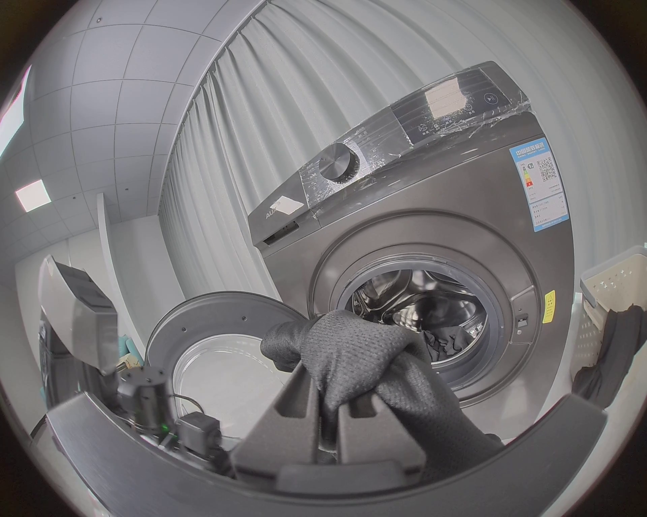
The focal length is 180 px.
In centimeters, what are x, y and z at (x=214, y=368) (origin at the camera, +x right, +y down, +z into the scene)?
(-21.4, 21.7, 27.1)

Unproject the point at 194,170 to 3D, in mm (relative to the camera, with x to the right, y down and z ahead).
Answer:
(-1493, -1012, 1589)

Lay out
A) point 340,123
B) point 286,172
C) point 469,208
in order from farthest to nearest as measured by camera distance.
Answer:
point 286,172, point 340,123, point 469,208

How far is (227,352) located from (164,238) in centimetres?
455.5

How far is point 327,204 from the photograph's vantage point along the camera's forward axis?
29.4 cm

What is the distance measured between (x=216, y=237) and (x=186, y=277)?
1788mm

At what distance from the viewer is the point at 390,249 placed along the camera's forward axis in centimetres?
27.4

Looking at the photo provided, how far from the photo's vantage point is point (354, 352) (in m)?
0.06

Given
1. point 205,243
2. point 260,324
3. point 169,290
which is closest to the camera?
point 260,324

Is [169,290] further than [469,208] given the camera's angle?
Yes

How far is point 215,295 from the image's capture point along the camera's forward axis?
0.33 m

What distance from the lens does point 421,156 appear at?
0.638ft

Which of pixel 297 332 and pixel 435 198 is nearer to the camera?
pixel 297 332

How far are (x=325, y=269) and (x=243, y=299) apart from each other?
0.597ft

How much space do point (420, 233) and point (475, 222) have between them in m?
0.08

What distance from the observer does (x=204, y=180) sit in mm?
1475

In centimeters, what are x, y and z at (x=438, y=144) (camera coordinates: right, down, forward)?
(14.7, -14.7, 17.6)

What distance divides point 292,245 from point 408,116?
0.32m

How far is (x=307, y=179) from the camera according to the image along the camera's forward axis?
0.31 m

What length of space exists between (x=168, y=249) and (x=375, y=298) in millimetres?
4466

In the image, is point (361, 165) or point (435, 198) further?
point (361, 165)

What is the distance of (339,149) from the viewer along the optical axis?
0.25 meters

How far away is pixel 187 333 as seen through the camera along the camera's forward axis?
0.29m
